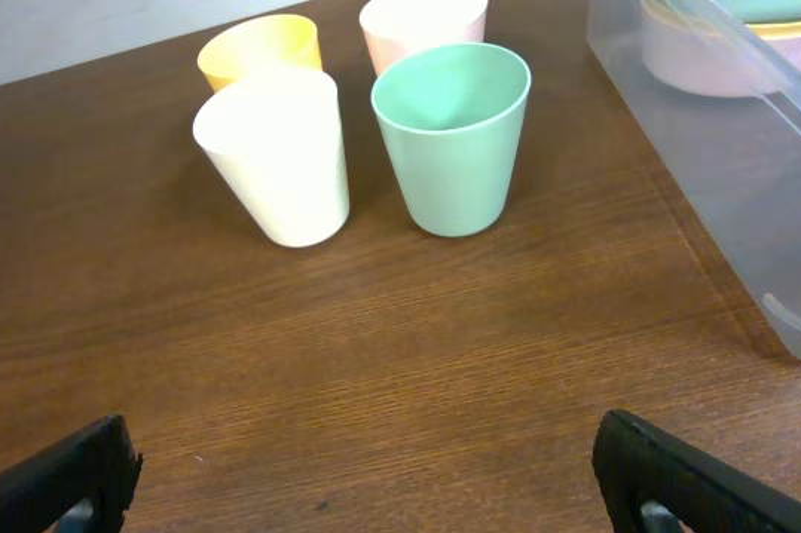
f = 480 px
Treating the image as a 2D array with row 0 at the bottom, is the yellow cup near (274, 39) in a lower-numbered row than the white cup near (268, 125)?
no
To bring the green cup near (449, 95) toward the white cup near (268, 125), should the gripper drag it leftward in the image?
yes
If someone accidentally deleted half the image and the white cup near (268, 125) survived, which half went, left or right?
right
After rotating the image 180 degrees, does the yellow cup near (274, 39) appear to the left of the green cup near (449, 95)?
no
Taking x to grow rightward, would the offset dx = x_centre - x_object for the yellow cup near (274, 39) be negative or positive?
positive
